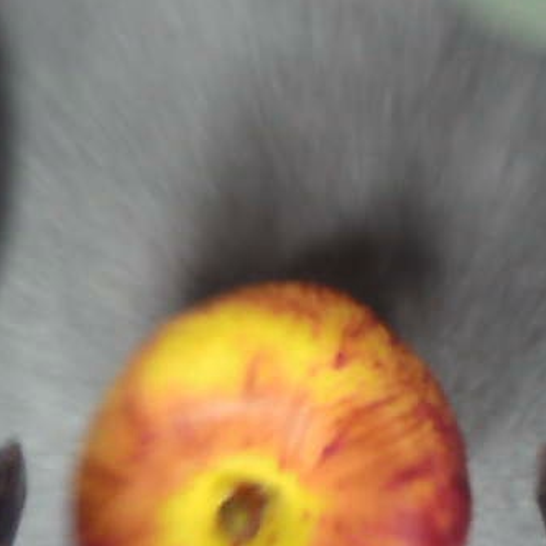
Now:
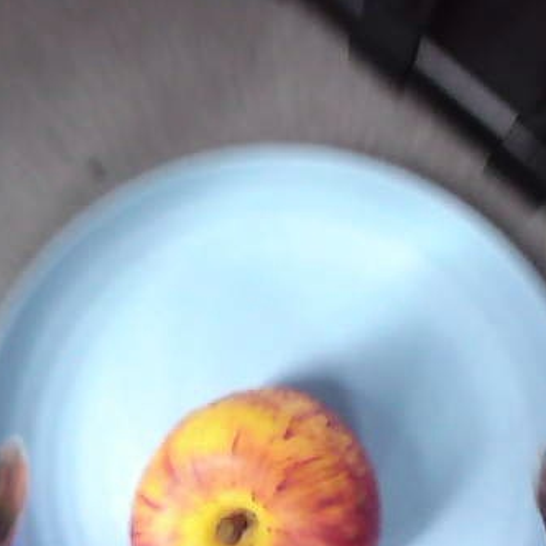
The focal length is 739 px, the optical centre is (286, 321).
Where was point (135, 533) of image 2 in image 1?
moved
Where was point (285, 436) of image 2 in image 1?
moved
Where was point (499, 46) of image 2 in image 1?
out of view
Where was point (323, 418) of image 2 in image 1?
moved
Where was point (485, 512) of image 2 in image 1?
out of view
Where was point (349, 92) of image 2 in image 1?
out of view
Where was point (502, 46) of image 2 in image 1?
out of view
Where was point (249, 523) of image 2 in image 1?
moved
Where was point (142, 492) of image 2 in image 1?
moved
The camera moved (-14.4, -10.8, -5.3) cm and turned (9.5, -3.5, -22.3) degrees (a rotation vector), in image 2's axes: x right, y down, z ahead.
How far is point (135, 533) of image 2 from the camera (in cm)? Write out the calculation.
Match in image 1: it moved, so can't triangulate
Depth ≈ 18.8 cm
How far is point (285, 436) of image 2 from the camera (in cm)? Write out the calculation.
Match in image 1: it moved, so can't triangulate
Depth ≈ 18.0 cm
